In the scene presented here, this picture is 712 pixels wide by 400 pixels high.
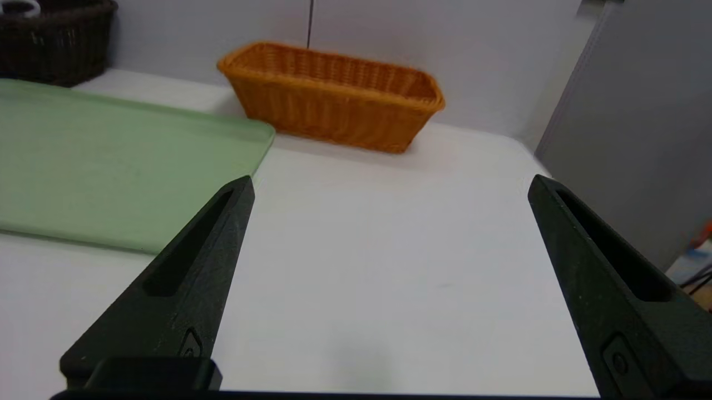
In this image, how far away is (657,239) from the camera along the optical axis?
30.74 inches

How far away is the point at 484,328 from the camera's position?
0.876ft

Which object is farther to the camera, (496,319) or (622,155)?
(622,155)

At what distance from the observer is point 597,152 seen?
701mm

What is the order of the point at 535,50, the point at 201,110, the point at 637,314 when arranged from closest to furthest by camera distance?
1. the point at 637,314
2. the point at 201,110
3. the point at 535,50

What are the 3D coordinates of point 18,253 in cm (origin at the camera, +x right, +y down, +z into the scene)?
(-24.0, 3.6, 25.2)

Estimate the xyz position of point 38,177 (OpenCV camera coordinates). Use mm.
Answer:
(-289, -22, 321)

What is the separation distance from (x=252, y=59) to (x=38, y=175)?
31.1 cm

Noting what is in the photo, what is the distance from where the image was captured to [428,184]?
1.457 ft

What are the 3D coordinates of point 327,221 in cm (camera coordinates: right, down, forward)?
(-3.0, 1.9, 34.4)

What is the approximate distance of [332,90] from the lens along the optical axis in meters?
0.427

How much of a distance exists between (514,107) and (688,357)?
63.8 cm

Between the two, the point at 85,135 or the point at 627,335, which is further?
the point at 85,135

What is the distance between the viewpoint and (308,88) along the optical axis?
429 mm

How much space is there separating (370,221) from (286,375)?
0.176m

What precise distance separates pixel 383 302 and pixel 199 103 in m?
0.434

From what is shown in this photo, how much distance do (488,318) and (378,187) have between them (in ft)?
0.631

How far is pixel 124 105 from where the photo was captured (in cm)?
46.8

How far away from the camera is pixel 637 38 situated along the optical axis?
602 millimetres

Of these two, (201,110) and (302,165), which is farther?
(201,110)

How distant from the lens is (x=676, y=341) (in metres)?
0.063

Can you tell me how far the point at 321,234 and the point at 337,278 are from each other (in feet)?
0.182

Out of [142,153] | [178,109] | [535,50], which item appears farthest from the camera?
[535,50]
